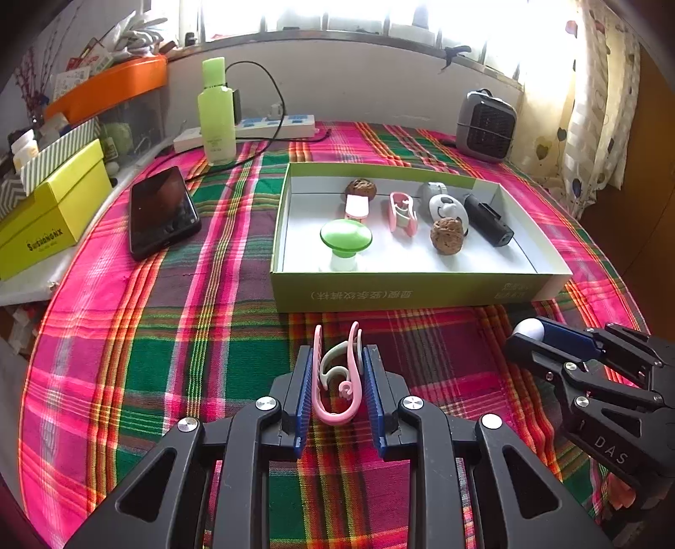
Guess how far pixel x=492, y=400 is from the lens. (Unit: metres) 0.126 m
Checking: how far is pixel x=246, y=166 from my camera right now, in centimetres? 29.5 cm
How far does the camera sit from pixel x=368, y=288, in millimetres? 141 mm
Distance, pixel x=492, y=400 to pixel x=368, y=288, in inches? 4.1 in
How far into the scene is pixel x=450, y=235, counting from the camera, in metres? 0.184 m
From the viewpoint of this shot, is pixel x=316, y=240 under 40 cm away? Yes
